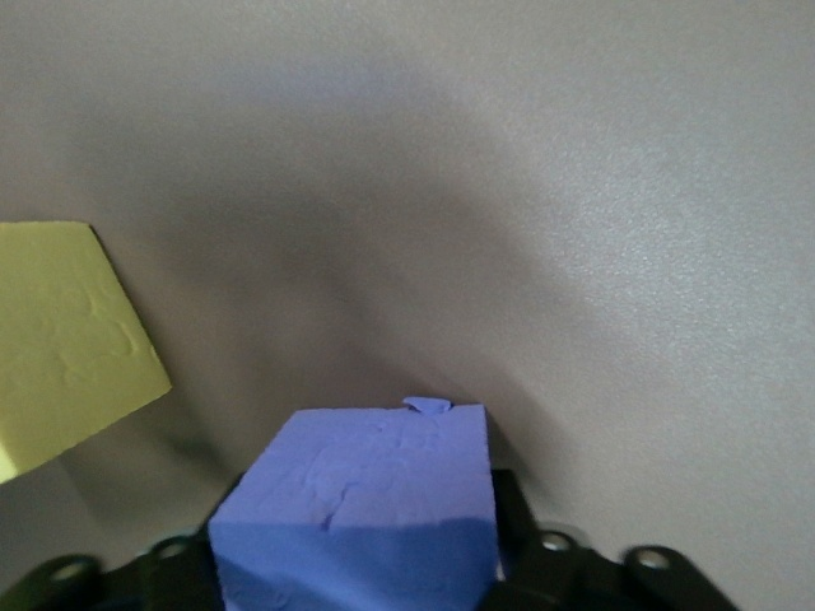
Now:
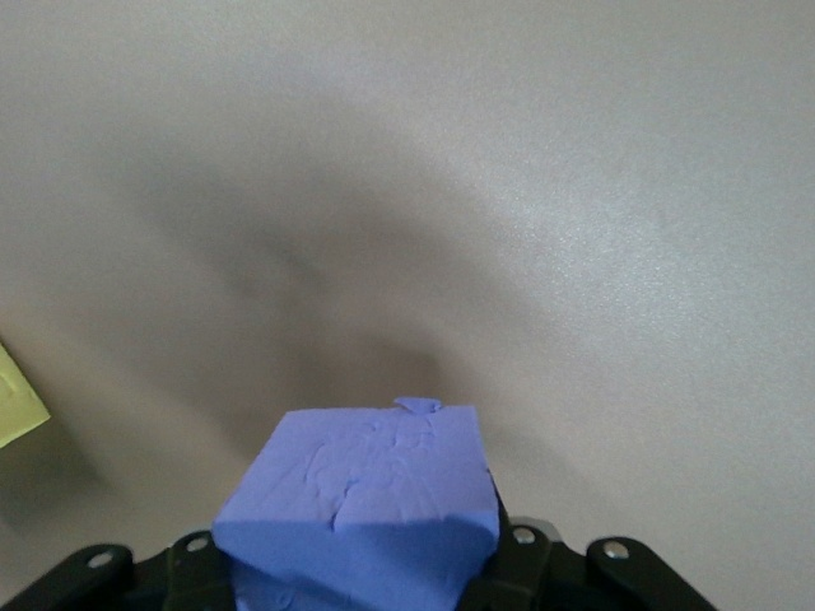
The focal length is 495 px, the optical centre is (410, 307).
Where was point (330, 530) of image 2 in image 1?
moved
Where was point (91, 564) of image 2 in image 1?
on the gripper
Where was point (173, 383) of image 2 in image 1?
[358, 364]
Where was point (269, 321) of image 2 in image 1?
[520, 293]
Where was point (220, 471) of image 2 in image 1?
hidden
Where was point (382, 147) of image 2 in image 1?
[760, 48]
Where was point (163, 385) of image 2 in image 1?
[343, 364]
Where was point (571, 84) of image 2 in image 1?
out of view
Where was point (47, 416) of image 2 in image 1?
[169, 387]
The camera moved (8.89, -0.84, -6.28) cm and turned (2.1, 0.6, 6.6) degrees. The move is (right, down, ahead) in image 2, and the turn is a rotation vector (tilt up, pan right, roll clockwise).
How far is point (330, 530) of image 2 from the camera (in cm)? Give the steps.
Same point in image 1: it moved, so can't triangulate
Depth by eye ~ 10.1 cm
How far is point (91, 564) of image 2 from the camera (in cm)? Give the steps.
Same point in image 1: it moves with the camera, so can't triangulate
Depth by eye ~ 10.1 cm
